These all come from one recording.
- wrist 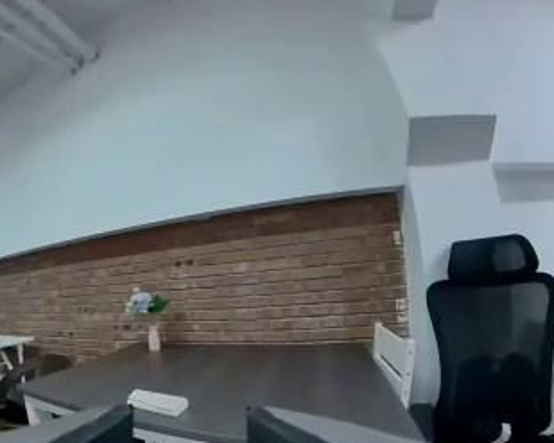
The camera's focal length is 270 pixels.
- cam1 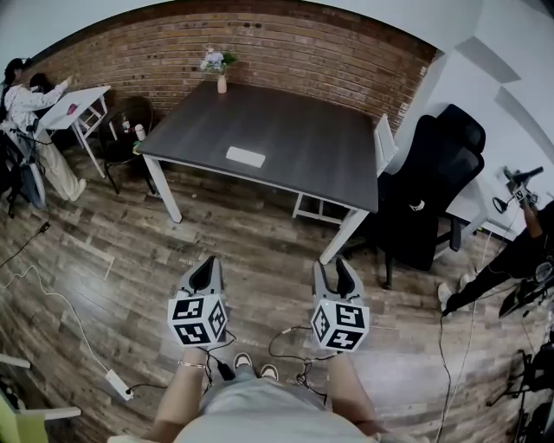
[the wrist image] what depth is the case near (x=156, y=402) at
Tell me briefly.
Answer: 0.53 m or so.
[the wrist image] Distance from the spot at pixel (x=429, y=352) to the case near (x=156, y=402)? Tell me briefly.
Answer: About 1.02 m, straight-line.
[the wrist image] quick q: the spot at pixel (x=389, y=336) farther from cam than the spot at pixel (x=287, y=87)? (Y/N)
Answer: N
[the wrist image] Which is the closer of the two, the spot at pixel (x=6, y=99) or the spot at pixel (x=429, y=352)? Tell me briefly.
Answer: The spot at pixel (x=429, y=352).
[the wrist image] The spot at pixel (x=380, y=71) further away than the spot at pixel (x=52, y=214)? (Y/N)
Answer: N
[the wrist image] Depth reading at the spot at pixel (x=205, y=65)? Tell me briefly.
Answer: The spot at pixel (x=205, y=65) sits about 1.42 m away.
